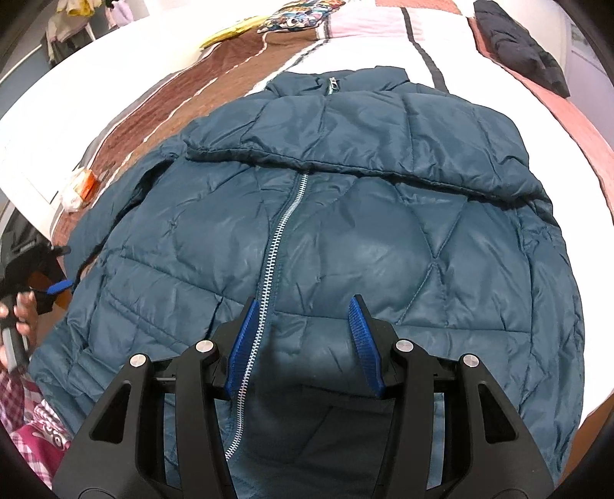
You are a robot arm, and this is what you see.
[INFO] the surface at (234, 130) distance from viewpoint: 23.9 centimeters
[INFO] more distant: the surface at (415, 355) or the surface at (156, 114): the surface at (156, 114)
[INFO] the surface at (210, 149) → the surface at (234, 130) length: 3.6 centimeters
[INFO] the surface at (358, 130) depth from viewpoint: 19.7 centimeters
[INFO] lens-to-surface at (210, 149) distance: 23.7 centimeters
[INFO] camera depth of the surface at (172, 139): 29.3 centimeters
